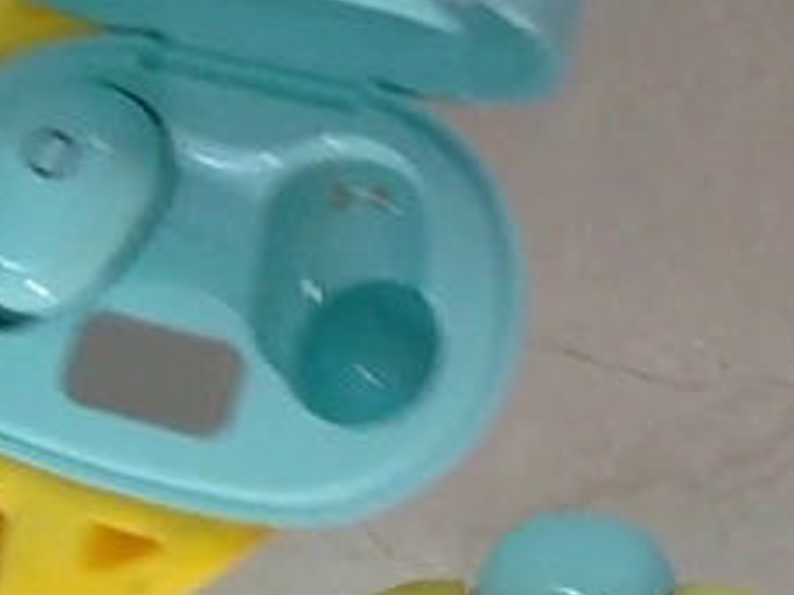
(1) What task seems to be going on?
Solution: An earbud seems to be getting placed into its charging case.
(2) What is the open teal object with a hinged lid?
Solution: An earbud charging case
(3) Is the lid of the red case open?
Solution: The case is teal, not red; its lid is open.
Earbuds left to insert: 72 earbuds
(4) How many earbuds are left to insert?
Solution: There are 72 earbuds left to insert.
